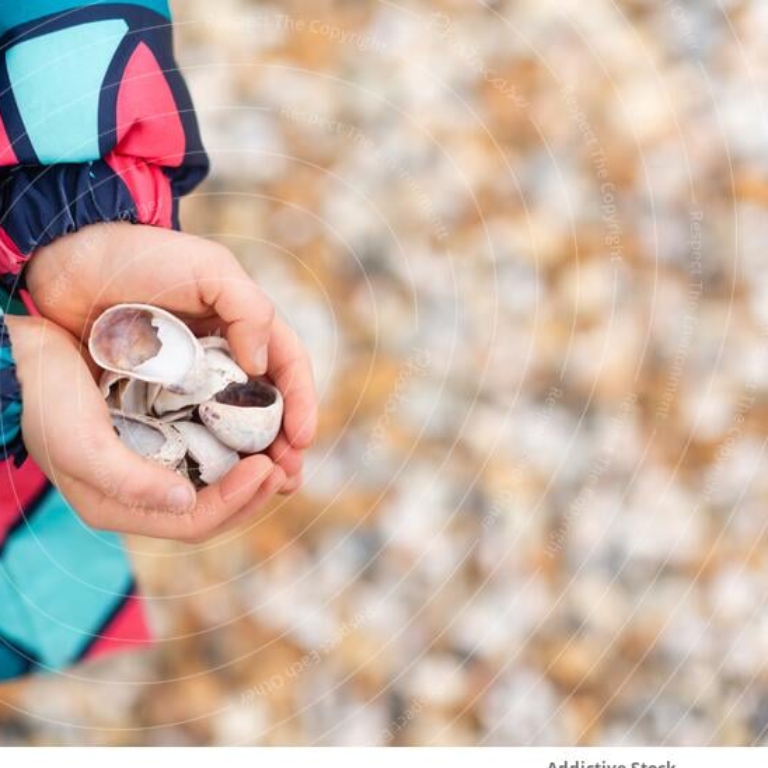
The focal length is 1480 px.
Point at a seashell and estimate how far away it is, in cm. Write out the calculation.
Pixel: (146, 346)
Endpoints: (94, 324), (198, 366)
Apparent span = √((198 − 94)² + (366 − 324)²) = 112 px
Actual span ≈ 3.6 cm
Depth = focal length × actual span ÷ apparent span = 1480 × 3.6 ÷ 112 = 47.6 cm
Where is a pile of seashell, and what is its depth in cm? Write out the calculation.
Pixel: (180, 393)
Endpoints: (94, 323), (257, 451)
Apparent span = √((257 − 94)² + (451 − 323)²) = 207 px
Actual span ≈ 6.7 cm
Depth = focal length × actual span ÷ apparent span = 1480 × 6.7 ÷ 207 = 47.9 cm
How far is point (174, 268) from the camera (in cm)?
48.1
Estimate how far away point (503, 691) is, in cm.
53.6
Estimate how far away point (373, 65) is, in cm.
55.0
